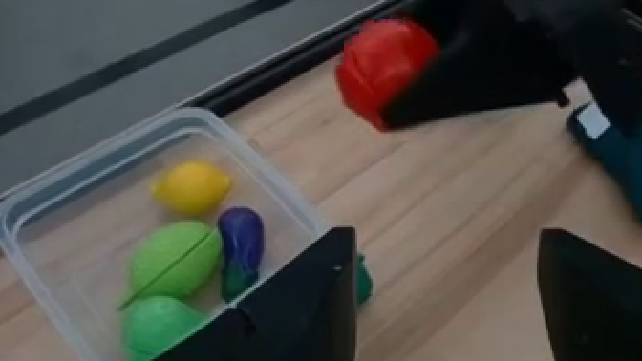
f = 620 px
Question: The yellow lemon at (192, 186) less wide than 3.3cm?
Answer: No

